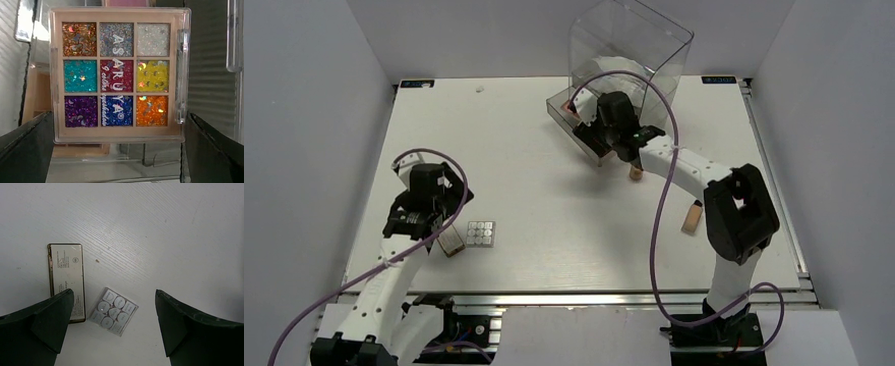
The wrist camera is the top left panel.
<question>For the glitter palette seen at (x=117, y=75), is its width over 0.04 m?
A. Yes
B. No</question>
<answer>A.</answer>
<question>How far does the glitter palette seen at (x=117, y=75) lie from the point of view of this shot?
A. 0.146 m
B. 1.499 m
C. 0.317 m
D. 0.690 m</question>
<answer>A.</answer>
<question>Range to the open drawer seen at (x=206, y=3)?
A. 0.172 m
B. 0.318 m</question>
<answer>A.</answer>
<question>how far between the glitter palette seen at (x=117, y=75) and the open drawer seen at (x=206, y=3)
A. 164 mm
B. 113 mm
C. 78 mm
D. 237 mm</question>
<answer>C.</answer>
